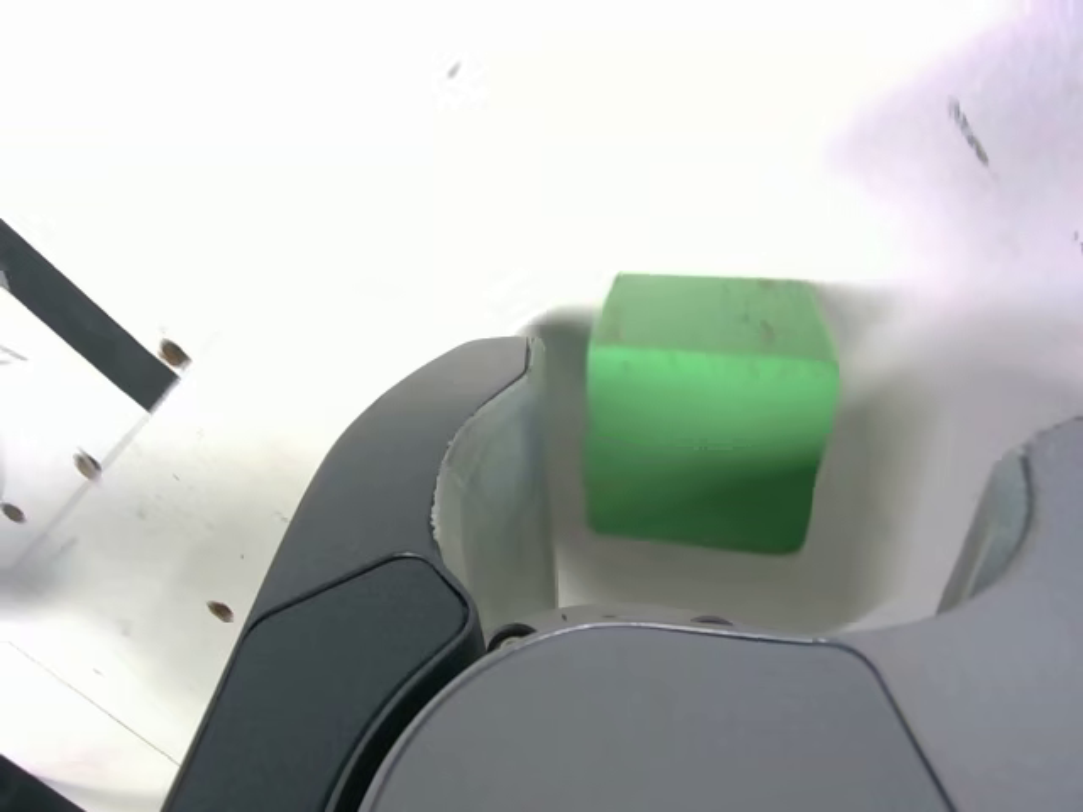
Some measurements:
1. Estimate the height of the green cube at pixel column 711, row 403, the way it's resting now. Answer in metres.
0.05 metres
